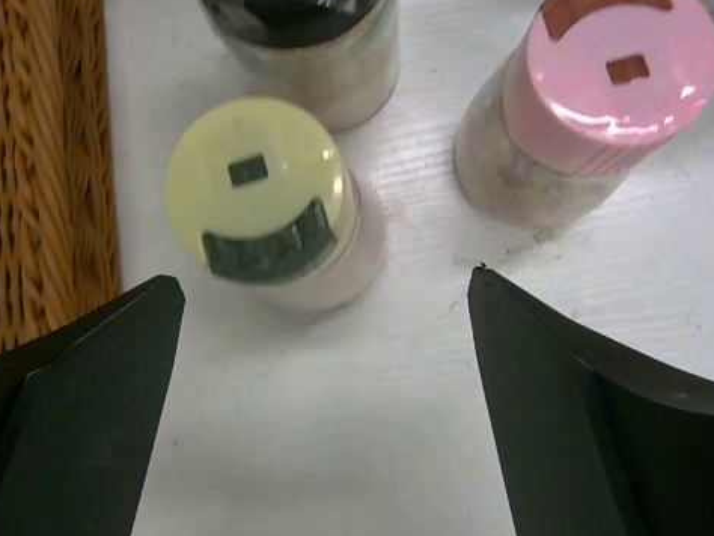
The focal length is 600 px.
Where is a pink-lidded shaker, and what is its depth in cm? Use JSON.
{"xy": [613, 68], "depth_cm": 14.3}
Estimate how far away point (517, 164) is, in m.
0.18
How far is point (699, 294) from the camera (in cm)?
23.4
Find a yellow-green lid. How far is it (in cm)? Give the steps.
Pixel: (258, 182)
Opposite edges: (231, 277), (279, 100)
Size in the image = √((279 − 231)² + (277 − 100)²) = 183 px
Real size ≈ 4.6 cm
Depth = focal length × real size ÷ size in the image = 600 × 4.6 ÷ 183 = 15.1 cm
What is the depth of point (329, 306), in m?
0.24
